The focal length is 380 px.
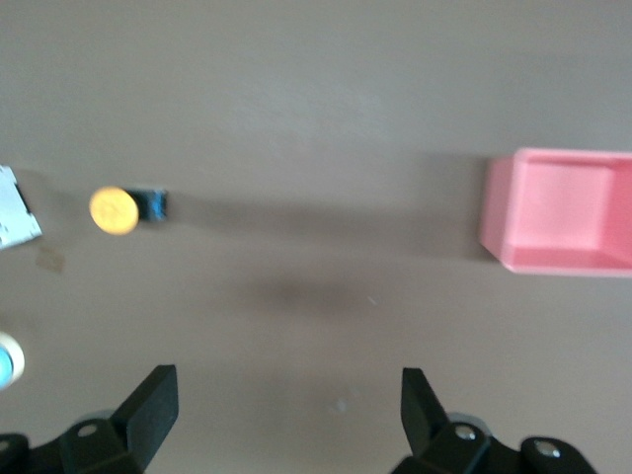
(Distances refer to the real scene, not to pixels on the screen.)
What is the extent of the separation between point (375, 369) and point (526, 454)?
36.1cm

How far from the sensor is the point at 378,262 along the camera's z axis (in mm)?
416

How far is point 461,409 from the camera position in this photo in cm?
45.4

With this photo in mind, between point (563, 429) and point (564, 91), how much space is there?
393mm

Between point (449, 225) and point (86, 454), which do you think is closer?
point (86, 454)

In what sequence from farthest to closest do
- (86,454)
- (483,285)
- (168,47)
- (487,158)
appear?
(483,285), (487,158), (168,47), (86,454)

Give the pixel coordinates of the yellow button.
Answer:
(115, 211)

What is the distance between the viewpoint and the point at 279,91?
37.9 centimetres

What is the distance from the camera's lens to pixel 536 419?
0.459 metres

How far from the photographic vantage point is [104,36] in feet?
1.201

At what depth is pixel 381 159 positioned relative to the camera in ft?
1.295

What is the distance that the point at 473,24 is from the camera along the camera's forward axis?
370 millimetres

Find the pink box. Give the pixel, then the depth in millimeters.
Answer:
[568,212], 409 millimeters

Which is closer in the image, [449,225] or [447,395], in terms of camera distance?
[449,225]

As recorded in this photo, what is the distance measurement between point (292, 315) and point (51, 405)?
1.002 feet

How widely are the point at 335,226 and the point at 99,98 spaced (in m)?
0.270

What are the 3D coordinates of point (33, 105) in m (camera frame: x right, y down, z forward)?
(-0.284, -0.133, 0.377)

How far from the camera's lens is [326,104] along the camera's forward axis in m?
0.382

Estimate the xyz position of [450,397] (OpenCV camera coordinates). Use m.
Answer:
(0.157, 0.189, 0.451)
